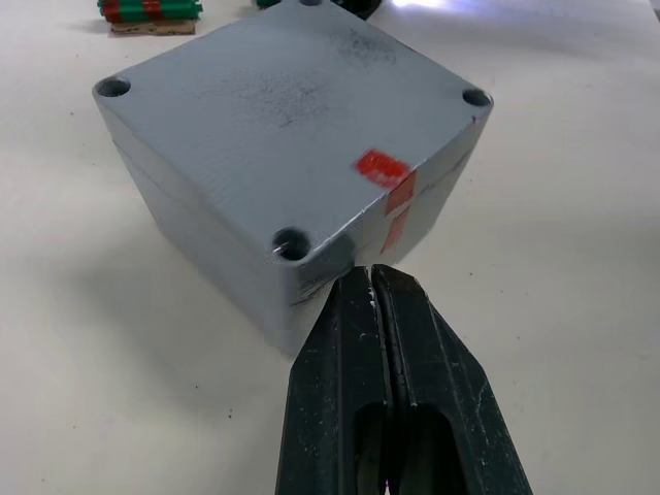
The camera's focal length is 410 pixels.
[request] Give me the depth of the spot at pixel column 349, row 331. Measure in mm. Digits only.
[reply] 70
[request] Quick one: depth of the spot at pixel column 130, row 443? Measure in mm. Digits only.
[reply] 108
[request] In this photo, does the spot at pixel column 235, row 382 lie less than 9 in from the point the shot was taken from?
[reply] Yes.
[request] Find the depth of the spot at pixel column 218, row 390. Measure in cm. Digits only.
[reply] 11.7
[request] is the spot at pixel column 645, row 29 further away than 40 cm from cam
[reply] No.
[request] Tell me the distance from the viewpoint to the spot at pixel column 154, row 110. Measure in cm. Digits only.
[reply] 9.6
